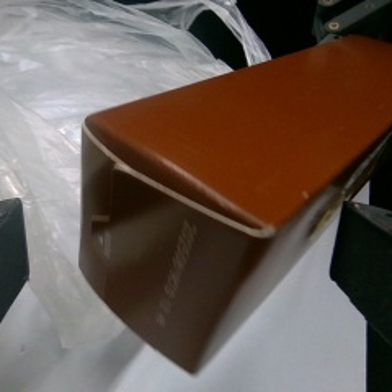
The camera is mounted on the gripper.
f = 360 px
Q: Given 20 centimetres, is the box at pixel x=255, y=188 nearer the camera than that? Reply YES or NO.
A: YES.
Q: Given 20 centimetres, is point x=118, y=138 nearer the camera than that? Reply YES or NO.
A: YES.
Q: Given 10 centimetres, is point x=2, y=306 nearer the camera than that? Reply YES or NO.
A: YES.
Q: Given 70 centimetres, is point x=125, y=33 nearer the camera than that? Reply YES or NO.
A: YES.
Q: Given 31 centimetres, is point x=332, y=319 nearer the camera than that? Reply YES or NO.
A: YES.
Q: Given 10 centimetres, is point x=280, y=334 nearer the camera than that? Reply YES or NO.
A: NO.
